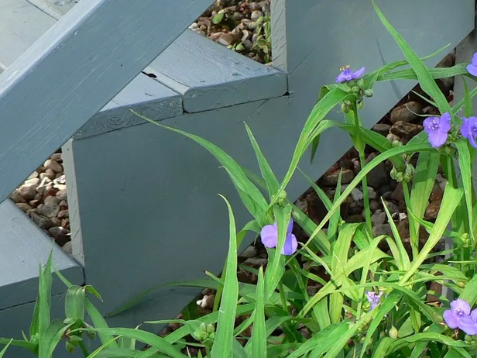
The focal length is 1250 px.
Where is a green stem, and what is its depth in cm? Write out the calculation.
Pixel: (362, 156)
Endpoints: (355, 105), (371, 235)
Span in pixels = √((371 − 355)² + (235 − 105)²) = 131 px
Physical span ≈ 14.6 cm
Distance = focal length × physical span ÷ span in pixels = 1250 × 14.6 ÷ 131 = 139.3 cm
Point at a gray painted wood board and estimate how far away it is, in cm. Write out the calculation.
Pixel: (214, 75)
Endpoints: (152, 63), (286, 89)
Span in pixels = √((286 − 152)² + (89 − 63)²) = 136 px
Physical span ≈ 16.9 cm
Distance = focal length × physical span ÷ span in pixels = 1250 × 16.9 ÷ 136 = 155.3 cm
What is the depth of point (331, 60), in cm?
156.8
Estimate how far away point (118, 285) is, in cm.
155.9
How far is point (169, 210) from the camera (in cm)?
155.3
